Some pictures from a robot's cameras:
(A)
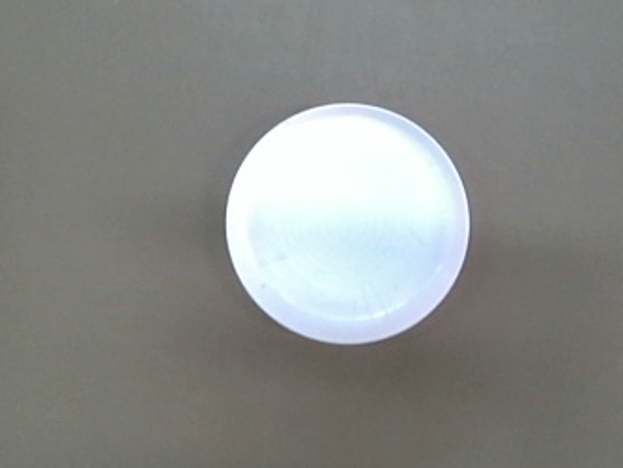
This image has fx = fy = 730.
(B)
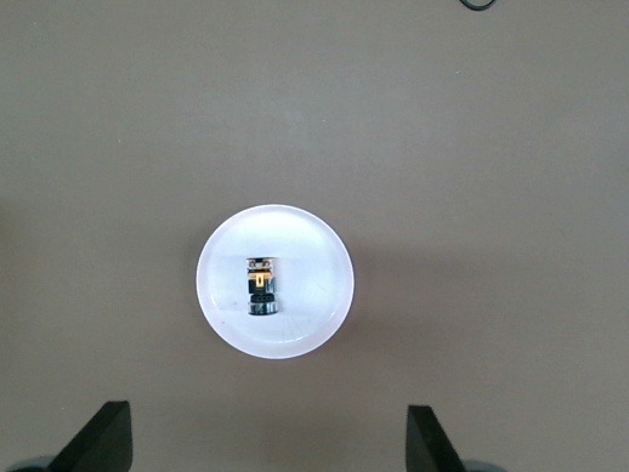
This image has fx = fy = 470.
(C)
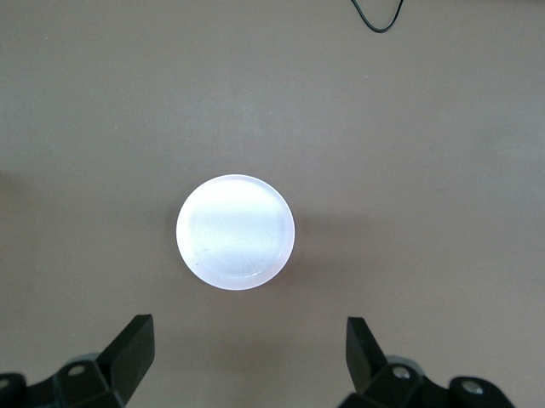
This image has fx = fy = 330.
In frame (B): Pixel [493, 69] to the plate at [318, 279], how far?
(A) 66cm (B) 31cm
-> (B) 31cm
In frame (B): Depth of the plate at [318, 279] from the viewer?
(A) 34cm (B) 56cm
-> (B) 56cm
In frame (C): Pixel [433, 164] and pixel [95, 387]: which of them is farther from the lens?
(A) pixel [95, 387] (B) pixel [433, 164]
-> (B) pixel [433, 164]
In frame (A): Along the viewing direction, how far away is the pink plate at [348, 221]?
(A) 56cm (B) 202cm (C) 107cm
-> (A) 56cm
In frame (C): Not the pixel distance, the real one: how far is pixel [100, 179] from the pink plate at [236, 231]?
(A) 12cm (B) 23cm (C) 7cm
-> (B) 23cm
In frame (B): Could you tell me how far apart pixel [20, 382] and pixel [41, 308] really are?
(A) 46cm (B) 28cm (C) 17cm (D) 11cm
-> (D) 11cm
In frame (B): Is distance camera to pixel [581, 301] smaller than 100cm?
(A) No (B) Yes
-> (B) Yes
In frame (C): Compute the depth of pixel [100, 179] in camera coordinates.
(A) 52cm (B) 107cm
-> (A) 52cm
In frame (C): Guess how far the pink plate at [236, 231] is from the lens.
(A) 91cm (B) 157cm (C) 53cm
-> (C) 53cm
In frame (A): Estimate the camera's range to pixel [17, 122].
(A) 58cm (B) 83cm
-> (A) 58cm
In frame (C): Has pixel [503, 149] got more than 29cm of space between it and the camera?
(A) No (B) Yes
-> (B) Yes
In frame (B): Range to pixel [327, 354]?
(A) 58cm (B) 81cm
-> (A) 58cm
